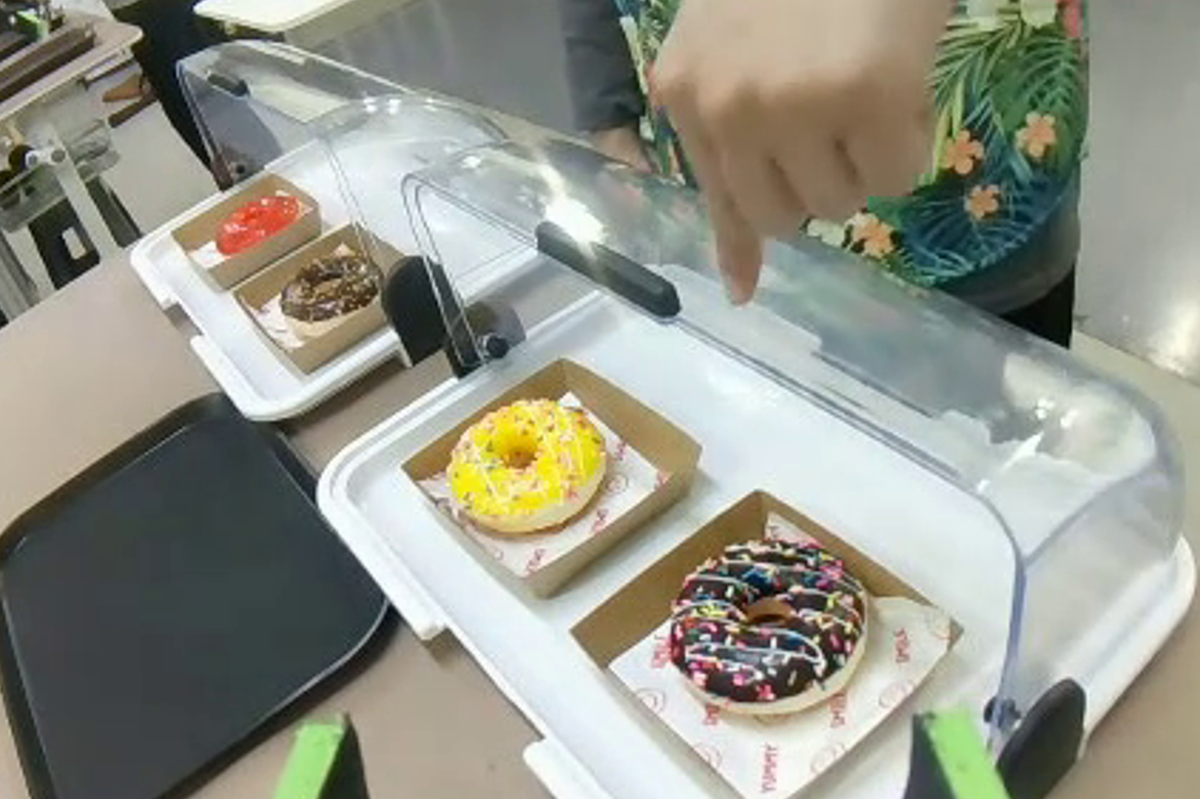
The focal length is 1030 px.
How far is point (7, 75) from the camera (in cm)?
190.3
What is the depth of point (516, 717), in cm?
50.9
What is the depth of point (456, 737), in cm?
51.0
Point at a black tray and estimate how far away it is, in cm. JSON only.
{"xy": [174, 601], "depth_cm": 63.9}
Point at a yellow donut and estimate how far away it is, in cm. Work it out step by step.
Location: (527, 470)
Edge pixels: (450, 467), (604, 467)
Size in pixels = 604 - 450 = 154 px
Actual size ≈ 9.2 cm
Distance from the camera = focal length · actual size / size in pixels = 1030 · 9.2 / 154 = 61.5 cm
